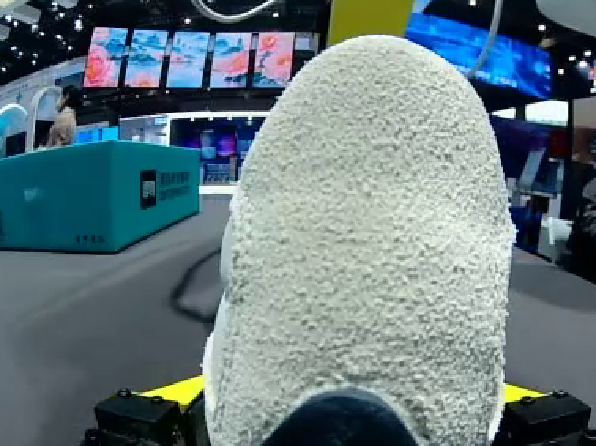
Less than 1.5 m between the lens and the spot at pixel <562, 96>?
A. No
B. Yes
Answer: A
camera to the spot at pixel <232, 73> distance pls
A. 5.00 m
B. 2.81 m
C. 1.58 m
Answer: A
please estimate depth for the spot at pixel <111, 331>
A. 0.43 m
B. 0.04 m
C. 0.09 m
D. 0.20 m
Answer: D
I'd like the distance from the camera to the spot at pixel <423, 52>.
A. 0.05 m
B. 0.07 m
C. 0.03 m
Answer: B
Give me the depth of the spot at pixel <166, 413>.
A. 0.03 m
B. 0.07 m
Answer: B
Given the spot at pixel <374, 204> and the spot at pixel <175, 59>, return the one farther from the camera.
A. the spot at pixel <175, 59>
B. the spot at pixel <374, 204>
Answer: A
